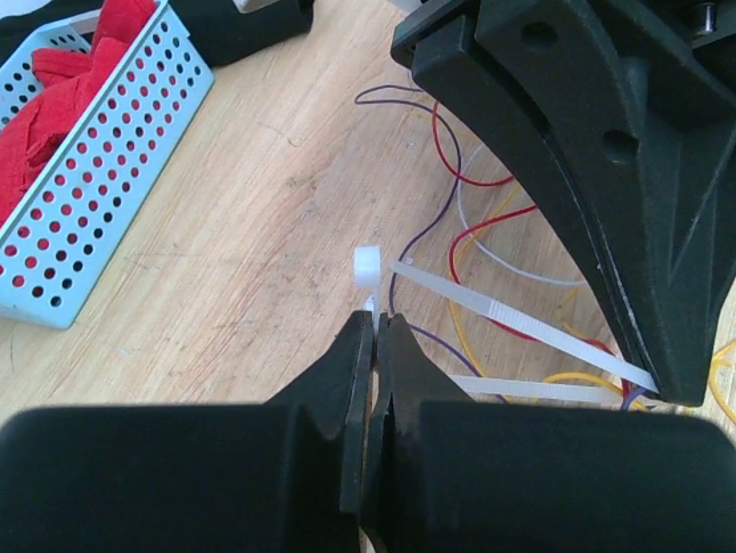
**Question:** Which of the point at (202, 96) and the point at (336, 188) is at the greater distance from the camera?
**Answer:** point at (202, 96)

**Question:** Which of the point at (335, 16) and the point at (589, 145) is at the greater distance from the camera?
**Answer:** point at (335, 16)

**Question:** Which of the point at (303, 52) and the point at (692, 360) is at the greater distance from the camera?
**Answer:** point at (303, 52)

**Question:** Estimate the distance from the camera to the point at (308, 80). In cm, please. Number only.
**Answer:** 43.4

**Question:** Distance from the point at (308, 80) to the point at (303, 52), in cm? Number only.
**Answer:** 4.4

